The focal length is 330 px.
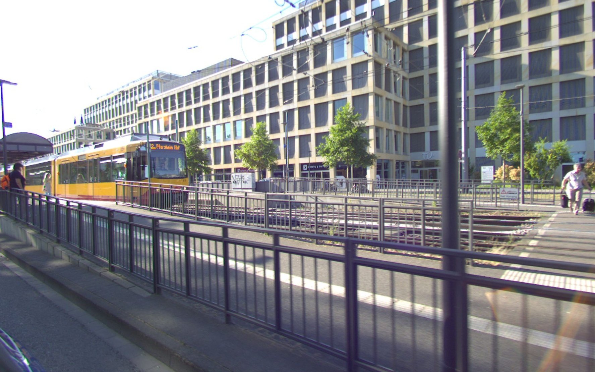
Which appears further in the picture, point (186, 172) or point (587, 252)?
point (186, 172)

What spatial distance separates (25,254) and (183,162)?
9342 mm

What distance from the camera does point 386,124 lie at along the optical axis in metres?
41.4

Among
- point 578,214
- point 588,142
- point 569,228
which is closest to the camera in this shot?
point 569,228

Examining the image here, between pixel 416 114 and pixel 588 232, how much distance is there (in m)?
41.3

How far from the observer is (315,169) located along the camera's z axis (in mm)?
44272

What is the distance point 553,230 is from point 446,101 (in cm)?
807

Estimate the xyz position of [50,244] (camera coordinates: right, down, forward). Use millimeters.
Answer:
(-5219, 1186, 6863)

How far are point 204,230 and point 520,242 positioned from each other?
7.10m

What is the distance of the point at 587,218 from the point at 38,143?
63.7 ft

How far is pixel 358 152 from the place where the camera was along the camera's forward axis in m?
32.8

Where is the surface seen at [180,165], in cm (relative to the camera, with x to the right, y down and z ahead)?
(-609, -102, 1711)

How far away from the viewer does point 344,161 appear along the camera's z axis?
34.4 meters

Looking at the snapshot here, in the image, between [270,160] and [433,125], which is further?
[433,125]

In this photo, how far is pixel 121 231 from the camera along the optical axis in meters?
8.04

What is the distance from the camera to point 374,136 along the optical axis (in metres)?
39.0

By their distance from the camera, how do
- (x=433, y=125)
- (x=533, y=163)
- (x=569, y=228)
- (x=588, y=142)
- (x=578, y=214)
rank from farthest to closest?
(x=433, y=125)
(x=588, y=142)
(x=533, y=163)
(x=578, y=214)
(x=569, y=228)

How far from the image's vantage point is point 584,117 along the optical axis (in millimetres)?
35895

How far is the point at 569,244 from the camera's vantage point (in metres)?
6.48

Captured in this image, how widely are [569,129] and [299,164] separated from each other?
29971 millimetres

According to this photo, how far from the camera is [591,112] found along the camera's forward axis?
116ft

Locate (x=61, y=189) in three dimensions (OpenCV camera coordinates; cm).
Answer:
(-1555, 22, 2149)

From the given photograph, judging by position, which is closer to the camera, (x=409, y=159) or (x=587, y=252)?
(x=587, y=252)
